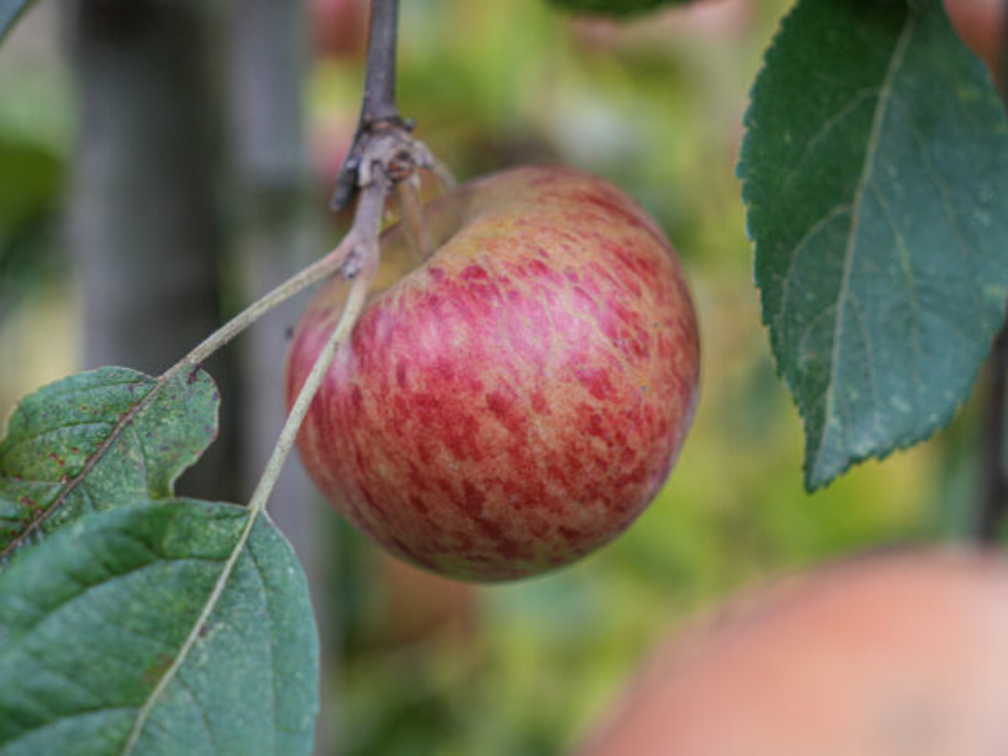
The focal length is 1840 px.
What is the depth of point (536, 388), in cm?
29.0
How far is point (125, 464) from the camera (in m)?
0.278
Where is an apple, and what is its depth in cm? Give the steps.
Pixel: (504, 378)
Edges: (373, 536), (645, 217)
Size in pixels = √((645 - 373)² + (536 - 217)²) = 419 px
Actual size ≈ 6.8 cm
Distance from the camera = focal length · actual size / size in pixels = 1840 · 6.8 / 419 = 29.9 cm
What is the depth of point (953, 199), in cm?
31.5
